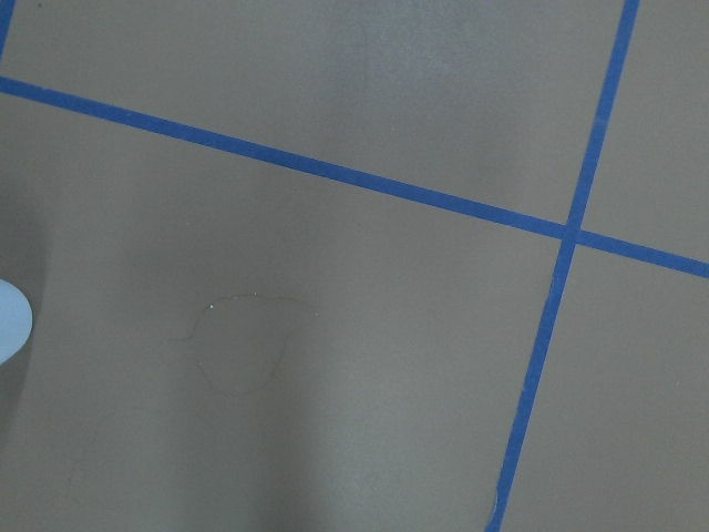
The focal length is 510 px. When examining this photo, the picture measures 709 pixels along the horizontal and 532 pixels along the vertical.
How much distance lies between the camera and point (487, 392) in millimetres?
351

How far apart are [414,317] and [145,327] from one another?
0.182 m

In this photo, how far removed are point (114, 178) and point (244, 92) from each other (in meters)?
0.104

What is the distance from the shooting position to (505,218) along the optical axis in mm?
348

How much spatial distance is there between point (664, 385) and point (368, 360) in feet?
0.679

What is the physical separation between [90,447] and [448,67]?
0.352m

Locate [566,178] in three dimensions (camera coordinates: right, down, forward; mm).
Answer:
(144, -58, 348)

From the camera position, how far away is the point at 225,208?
1.123ft

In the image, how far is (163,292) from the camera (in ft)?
1.125

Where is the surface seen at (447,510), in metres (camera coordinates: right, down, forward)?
(0.064, 0.170, 0.354)

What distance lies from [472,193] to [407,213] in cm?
4.6

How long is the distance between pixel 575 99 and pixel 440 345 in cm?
19.1

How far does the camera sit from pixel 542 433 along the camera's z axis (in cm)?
35.4

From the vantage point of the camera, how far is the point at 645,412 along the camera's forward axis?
1.165 feet

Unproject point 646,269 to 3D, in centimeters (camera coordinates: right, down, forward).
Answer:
(20.1, 0.4, 35.2)

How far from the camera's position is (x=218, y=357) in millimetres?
345

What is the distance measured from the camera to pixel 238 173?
13.46 inches

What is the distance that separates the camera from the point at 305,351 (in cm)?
34.7
